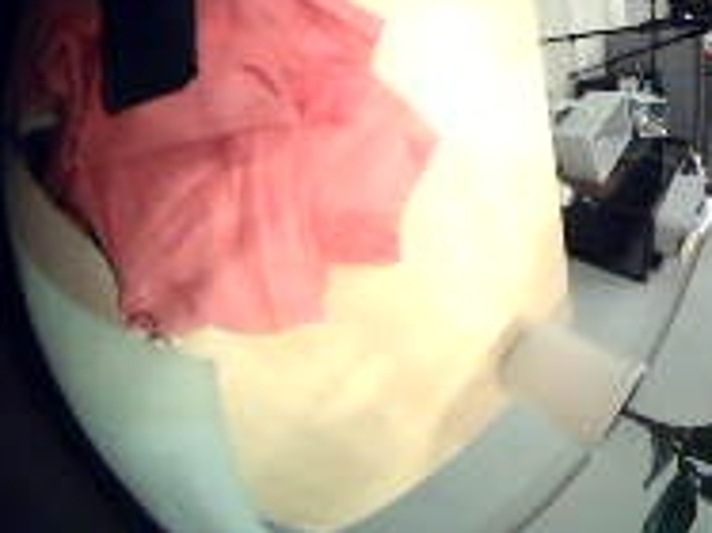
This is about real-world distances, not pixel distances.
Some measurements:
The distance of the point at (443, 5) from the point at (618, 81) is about 64.9 inches.
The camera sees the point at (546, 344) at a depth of 17.4 inches.
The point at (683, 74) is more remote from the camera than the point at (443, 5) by 15.0 inches.
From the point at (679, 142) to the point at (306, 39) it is 71.8 inches.
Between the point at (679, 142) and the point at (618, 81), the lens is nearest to the point at (679, 142).
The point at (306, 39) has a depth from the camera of 6.2 inches.
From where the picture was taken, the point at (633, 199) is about 30.0 inches away.
